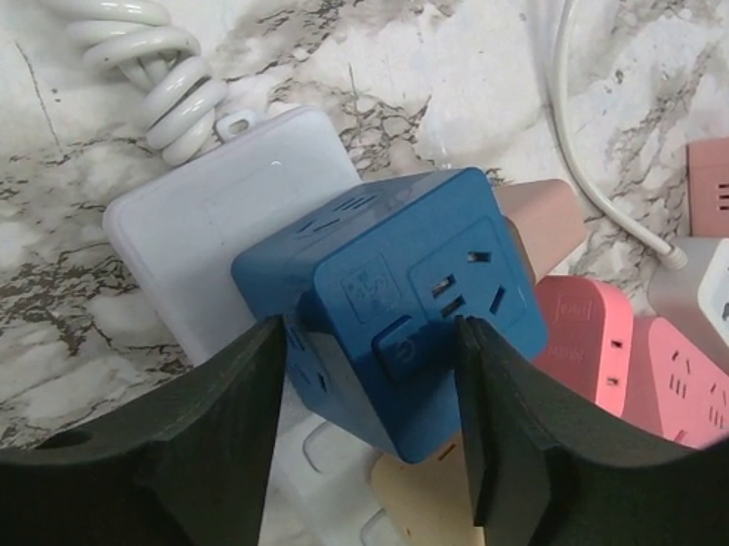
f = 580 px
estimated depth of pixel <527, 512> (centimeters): 7.3
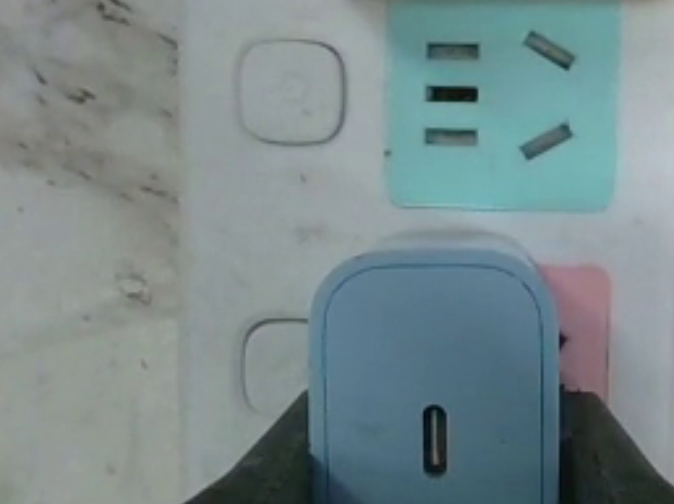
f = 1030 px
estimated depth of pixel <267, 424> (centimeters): 16.2
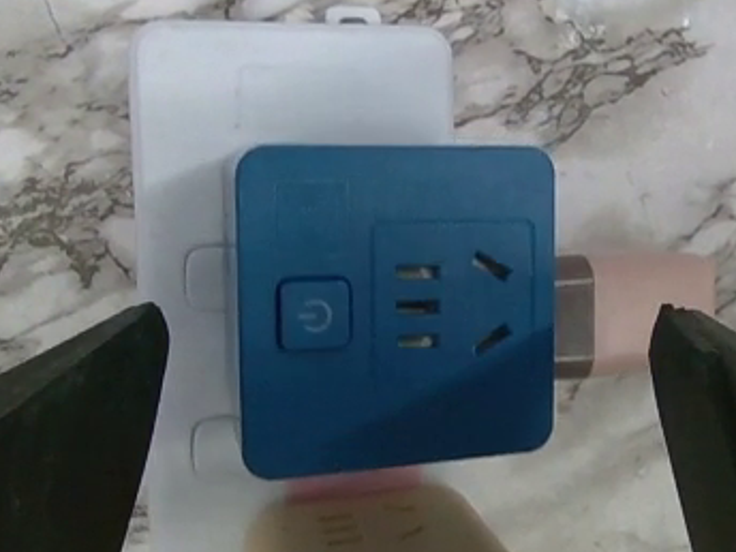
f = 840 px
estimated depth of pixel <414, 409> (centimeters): 15.5
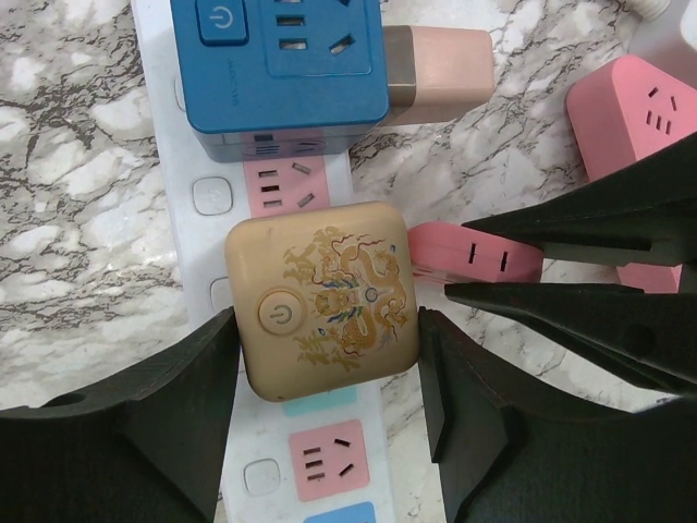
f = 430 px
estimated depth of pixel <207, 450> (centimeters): 10.8
